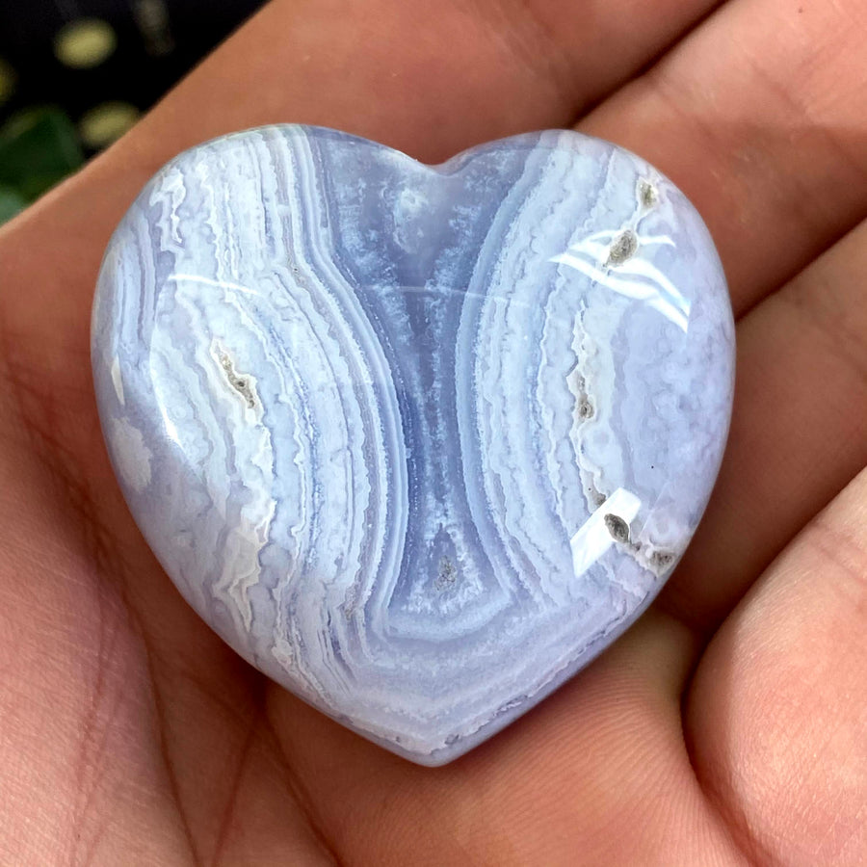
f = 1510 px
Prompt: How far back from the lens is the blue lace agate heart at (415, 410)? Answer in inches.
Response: Looks like 4.1 inches.

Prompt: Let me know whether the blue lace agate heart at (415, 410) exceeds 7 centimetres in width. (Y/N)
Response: N

